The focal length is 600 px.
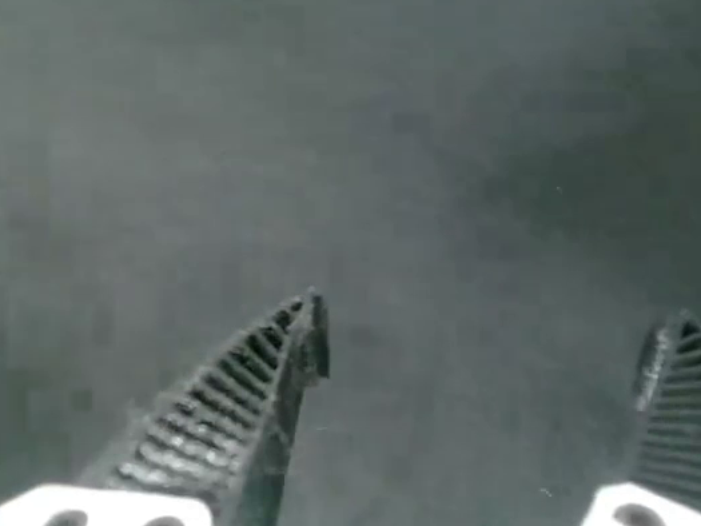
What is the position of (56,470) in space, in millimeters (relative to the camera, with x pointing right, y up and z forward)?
(-103, -73, 219)

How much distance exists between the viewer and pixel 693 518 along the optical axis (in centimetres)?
7.3

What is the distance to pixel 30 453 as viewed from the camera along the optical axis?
8.72 inches

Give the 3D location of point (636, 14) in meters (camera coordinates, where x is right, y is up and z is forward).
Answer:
(0.094, 0.082, 0.194)

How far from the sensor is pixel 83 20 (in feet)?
0.736

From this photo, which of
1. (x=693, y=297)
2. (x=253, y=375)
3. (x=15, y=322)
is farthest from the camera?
(x=15, y=322)

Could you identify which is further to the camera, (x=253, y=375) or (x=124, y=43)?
(x=124, y=43)

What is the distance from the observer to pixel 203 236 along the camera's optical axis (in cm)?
21.4

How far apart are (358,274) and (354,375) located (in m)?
0.034

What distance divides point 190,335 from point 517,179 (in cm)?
12.3

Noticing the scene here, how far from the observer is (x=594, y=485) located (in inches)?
7.59

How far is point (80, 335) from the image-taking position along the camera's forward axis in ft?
0.721

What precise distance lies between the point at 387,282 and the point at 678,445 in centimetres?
12.1

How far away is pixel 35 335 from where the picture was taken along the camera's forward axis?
22.3 centimetres

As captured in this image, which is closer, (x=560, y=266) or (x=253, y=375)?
(x=253, y=375)

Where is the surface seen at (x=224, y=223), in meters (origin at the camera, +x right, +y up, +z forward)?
(-0.044, 0.014, 0.213)

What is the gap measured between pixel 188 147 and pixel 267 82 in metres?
0.037

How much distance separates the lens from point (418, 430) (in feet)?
0.660

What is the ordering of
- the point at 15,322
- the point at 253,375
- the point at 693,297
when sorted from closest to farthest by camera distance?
the point at 253,375 < the point at 693,297 < the point at 15,322

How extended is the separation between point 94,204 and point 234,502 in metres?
0.169

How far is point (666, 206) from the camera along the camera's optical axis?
19.1 cm

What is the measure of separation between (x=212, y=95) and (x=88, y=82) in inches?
1.90
